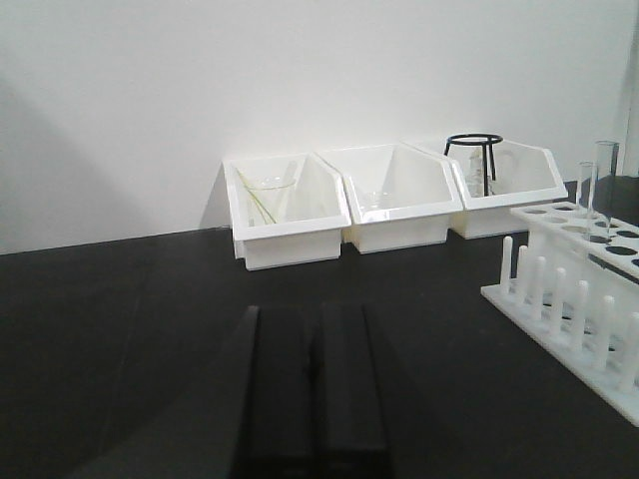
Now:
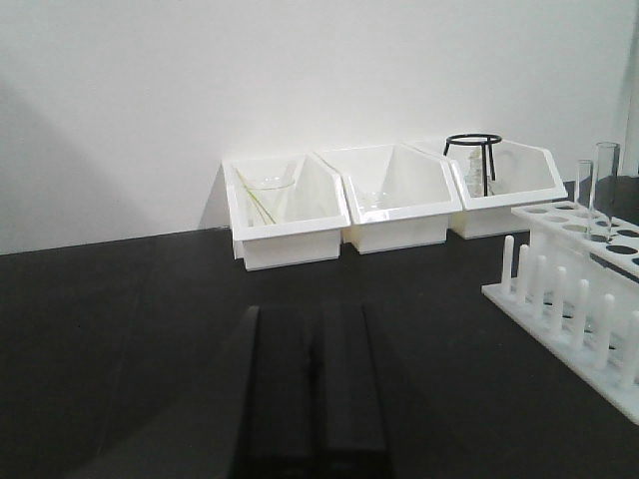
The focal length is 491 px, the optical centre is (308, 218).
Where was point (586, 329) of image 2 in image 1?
[586, 331]
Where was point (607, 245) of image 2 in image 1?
[606, 246]
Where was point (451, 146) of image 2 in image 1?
[452, 146]
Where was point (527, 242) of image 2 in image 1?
[526, 243]
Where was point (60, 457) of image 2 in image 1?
[61, 457]
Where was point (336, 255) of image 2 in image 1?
[337, 255]
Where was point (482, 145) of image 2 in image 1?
[483, 145]
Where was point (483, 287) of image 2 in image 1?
[482, 288]
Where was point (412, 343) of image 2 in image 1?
[412, 344]
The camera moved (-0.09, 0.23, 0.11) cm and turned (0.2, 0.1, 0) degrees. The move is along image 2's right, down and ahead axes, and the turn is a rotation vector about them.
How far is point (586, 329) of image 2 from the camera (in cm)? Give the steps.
Same point in image 1: (586, 331)
Lens distortion: small
Without the rotation = (586, 331) rotated by (-0.2, -0.1, 0) degrees = (585, 333)
Shift in y = 333 - 329 = 4 px, too small to triangulate
Estimated depth ≈ 43.4 cm
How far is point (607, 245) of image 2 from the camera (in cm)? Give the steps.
Same point in image 1: (606, 246)
Lens distortion: small
Without the rotation = (606, 246) rotated by (-0.2, -0.1, 0) degrees = (605, 248)
Shift in y = 248 - 245 = 3 px, too small to triangulate
Estimated depth ≈ 41.6 cm
